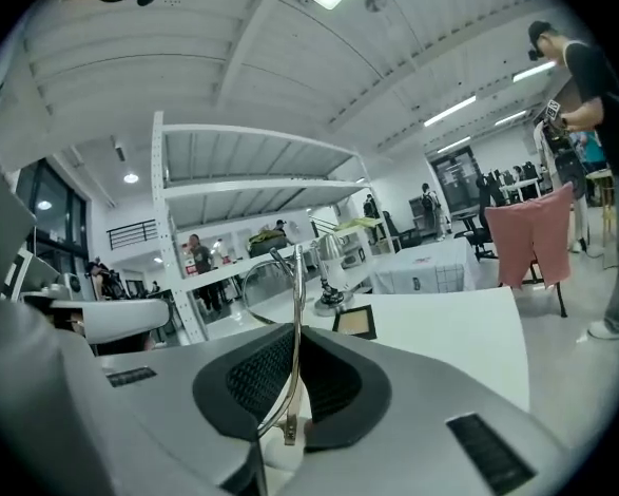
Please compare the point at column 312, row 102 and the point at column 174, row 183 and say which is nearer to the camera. The point at column 174, row 183
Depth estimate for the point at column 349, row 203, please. 2.06 meters
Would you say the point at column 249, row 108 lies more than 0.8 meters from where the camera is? Yes
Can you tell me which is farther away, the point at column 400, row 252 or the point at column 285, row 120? The point at column 285, row 120
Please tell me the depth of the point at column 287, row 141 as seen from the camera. 1.11 meters
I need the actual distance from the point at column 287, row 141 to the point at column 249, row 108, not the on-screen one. 1.12 meters
